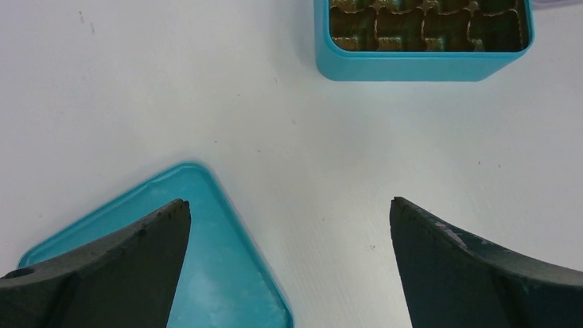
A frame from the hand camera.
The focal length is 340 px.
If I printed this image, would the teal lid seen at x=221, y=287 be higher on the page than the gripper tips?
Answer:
no
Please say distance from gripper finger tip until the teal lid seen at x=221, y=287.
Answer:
19.2 cm
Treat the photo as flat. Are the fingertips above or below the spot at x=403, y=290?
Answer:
above
